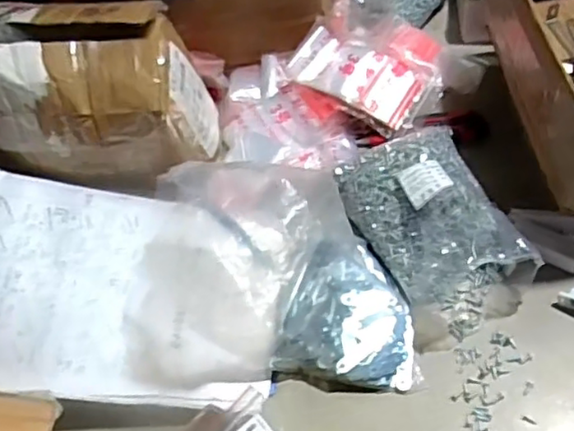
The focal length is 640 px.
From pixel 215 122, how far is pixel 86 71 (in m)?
0.143

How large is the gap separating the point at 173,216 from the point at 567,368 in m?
0.416

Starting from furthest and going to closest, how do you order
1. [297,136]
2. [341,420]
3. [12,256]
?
1. [297,136]
2. [12,256]
3. [341,420]

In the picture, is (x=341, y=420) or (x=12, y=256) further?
(x=12, y=256)

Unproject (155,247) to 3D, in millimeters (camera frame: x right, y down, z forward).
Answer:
(-122, 35, 656)

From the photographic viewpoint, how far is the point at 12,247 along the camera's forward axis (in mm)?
650

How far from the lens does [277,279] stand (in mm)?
589

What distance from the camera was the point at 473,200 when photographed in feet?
2.071

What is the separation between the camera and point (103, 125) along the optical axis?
651mm

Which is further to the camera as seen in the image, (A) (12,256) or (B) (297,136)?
(B) (297,136)

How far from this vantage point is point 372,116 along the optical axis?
28.80 inches

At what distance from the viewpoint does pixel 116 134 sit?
0.651 m

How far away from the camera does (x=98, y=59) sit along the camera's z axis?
649 millimetres

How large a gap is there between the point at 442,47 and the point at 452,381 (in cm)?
44.2

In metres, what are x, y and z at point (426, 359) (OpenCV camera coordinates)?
(0.134, 0.138, 0.590)

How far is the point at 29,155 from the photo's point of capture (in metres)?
0.682

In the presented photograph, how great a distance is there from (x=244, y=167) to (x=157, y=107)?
0.308 feet

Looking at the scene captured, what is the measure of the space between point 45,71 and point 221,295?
0.250 meters

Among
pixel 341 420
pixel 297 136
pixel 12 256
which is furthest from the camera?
pixel 297 136

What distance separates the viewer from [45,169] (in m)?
0.693

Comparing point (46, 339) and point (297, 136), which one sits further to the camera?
point (297, 136)

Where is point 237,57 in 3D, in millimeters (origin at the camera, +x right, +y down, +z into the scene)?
(-52, -184, 828)

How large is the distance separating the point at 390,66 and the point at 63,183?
0.368 m
